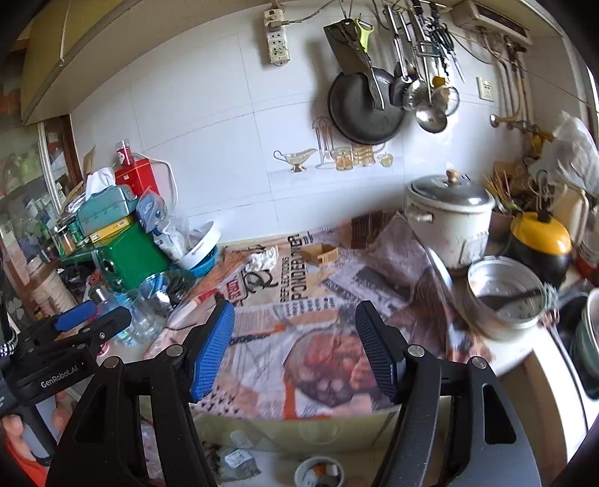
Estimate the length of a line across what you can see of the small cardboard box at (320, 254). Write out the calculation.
Physical span ≈ 10.8 cm
Opposite edges: (303, 258), (338, 250)
Span in pixels = √((338 - 303)² + (258 - 250)²) = 36 px
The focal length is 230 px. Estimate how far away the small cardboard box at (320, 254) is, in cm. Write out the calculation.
Depth = focal length × physical span / span in pixels = 230 × 10.8 / 36 = 69.0 cm
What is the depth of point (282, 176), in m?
0.687
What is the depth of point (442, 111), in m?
0.458
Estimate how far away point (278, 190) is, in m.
0.710
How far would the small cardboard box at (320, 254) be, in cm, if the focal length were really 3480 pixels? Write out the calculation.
Depth = focal length × physical span / span in pixels = 3480 × 10.8 / 36 = 1044.0 cm
